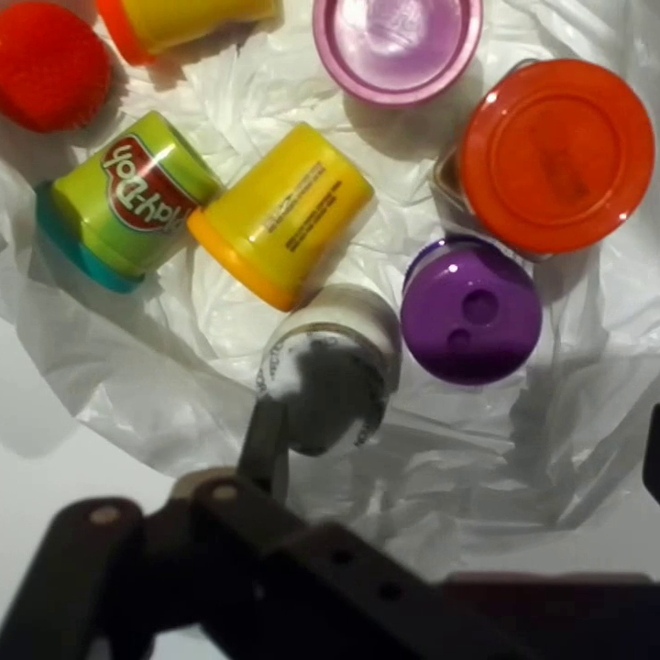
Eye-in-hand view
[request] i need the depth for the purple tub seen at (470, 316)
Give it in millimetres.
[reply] That's 217 millimetres.
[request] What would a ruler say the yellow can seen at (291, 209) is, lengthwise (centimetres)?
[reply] 5.6 centimetres.
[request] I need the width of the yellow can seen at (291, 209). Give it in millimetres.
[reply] It measures about 40 millimetres.
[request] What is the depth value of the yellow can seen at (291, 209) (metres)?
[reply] 0.231 metres or so.
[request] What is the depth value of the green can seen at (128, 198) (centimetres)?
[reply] Looks like 23.7 centimetres.
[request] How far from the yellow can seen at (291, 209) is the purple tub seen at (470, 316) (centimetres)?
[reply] ~7.1 centimetres
